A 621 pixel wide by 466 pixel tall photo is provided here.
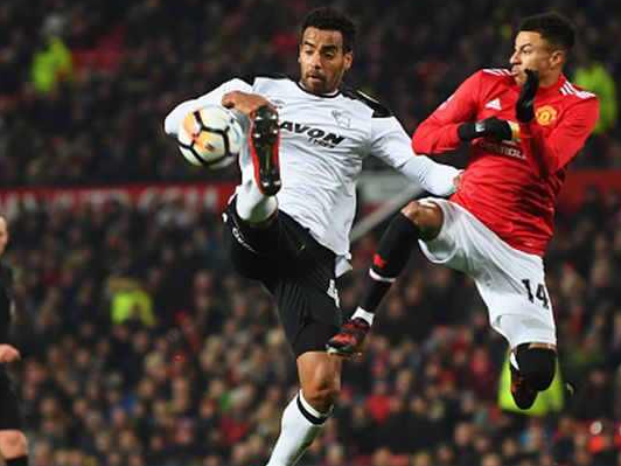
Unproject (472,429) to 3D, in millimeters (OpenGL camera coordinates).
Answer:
(1389, -1685, -26229)

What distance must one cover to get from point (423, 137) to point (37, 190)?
76.3ft

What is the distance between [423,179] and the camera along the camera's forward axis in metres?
16.1

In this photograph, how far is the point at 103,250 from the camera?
36.2 meters

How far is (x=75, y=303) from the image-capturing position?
35.2m

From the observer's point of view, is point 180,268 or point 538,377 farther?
point 180,268

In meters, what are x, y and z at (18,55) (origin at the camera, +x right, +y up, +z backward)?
(-4.08, 2.48, -42.76)

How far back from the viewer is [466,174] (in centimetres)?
1583

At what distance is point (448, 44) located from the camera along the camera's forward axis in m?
35.3

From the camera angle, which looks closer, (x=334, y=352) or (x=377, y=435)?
(x=334, y=352)

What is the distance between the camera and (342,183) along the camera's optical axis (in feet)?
52.0

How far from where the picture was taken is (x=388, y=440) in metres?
27.2

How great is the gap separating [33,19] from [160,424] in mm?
15231

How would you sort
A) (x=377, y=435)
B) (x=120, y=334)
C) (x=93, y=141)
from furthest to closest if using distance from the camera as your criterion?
(x=93, y=141)
(x=120, y=334)
(x=377, y=435)

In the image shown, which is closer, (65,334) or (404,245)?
(404,245)

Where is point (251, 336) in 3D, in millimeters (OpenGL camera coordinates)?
(-602, -1061, -31232)

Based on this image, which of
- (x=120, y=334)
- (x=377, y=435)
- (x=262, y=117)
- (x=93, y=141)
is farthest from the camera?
(x=93, y=141)

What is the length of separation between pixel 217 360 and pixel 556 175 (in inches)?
606

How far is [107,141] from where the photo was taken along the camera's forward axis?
3845 cm

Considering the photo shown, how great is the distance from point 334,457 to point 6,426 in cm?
851

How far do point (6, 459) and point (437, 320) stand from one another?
11405 millimetres

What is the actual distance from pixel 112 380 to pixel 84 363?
109 centimetres

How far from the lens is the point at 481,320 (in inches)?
1113
